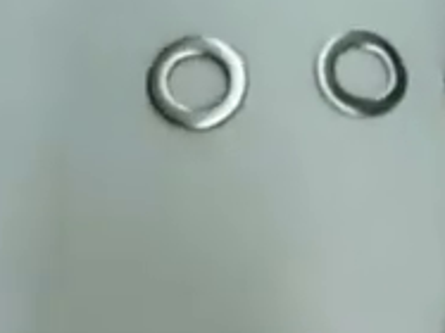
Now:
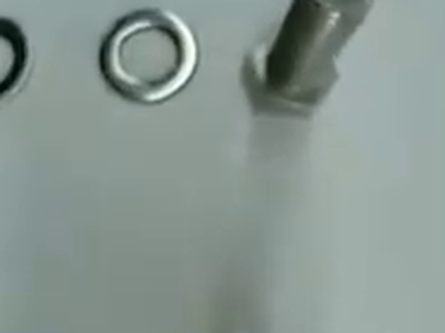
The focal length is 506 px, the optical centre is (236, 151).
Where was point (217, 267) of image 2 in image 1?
out of view
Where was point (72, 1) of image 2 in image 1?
[274, 19]
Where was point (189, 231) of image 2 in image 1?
[419, 236]
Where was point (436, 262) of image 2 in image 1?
out of view
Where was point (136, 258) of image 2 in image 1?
[376, 265]
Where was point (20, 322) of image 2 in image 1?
out of view
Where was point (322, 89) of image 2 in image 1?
out of view
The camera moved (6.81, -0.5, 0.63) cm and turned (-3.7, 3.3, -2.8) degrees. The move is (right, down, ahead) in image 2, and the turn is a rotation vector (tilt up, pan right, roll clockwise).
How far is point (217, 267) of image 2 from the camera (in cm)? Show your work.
Same point in image 1: out of view, so can't triangulate
Depth by eye ≈ 16.3 cm
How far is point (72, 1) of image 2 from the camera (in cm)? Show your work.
Same point in image 1: (274, 19)
Lens distortion: too large to triangulate
Depth by eye ≈ 17.8 cm
